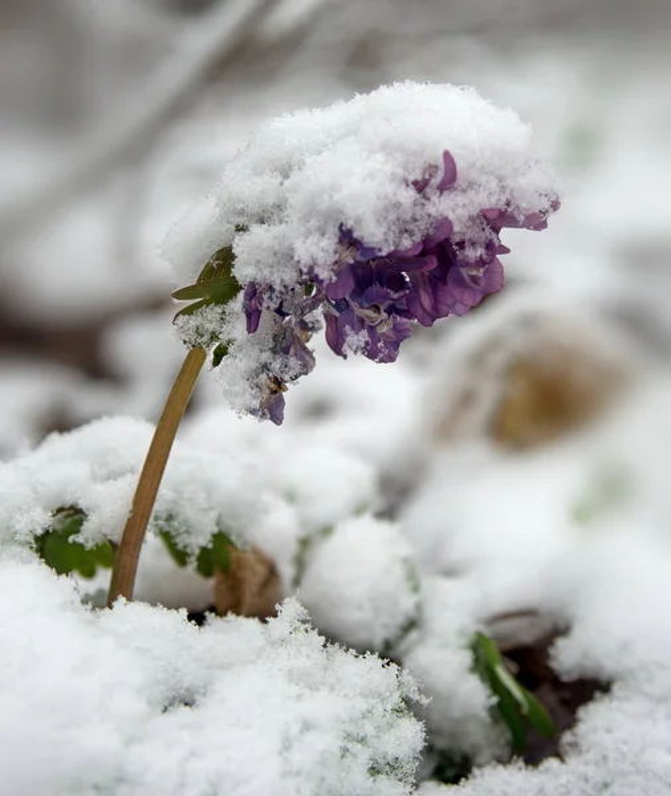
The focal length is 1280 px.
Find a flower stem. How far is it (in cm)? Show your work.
Position in the image: (153, 479)
Edge pixels: (110, 604), (195, 349)
Span in pixels = √((195 − 110)² + (604 − 349)²) = 269 px
Actual span ≈ 4.0 cm
Distance = focal length × actual span ÷ span in pixels = 1280 × 4.0 ÷ 269 = 19.0 cm
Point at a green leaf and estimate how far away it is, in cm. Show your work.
Position in the image: (509, 694)
Edge pixels: (475, 634), (545, 735)
Span in pixels = √((545 − 475)² + (735 − 634)²) = 123 px
Actual span ≈ 2.1 cm
Distance = focal length × actual span ÷ span in pixels = 1280 × 2.1 ÷ 123 = 21.9 cm
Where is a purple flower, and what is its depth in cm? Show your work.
Position in the image: (385, 288)
Edge pixels: (265, 373), (557, 200)
Span in pixels = √((557 − 265)² + (373 − 200)²) = 339 px
Actual span ≈ 4.6 cm
Distance = focal length × actual span ÷ span in pixels = 1280 × 4.6 ÷ 339 = 17.4 cm
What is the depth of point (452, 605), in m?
0.243
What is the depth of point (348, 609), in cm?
23.4
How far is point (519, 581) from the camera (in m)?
0.256
